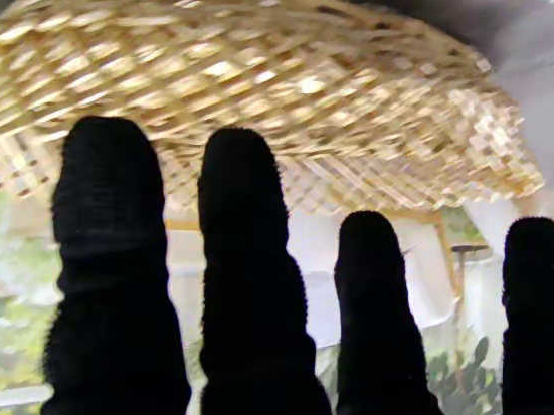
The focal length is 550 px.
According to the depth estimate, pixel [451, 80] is 23.8 cm from the camera.
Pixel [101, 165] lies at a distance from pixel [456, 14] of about 20.0 cm.
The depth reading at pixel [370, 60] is 21.7 cm.
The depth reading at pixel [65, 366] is 10.1 cm.
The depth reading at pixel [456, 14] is 24.3 cm.
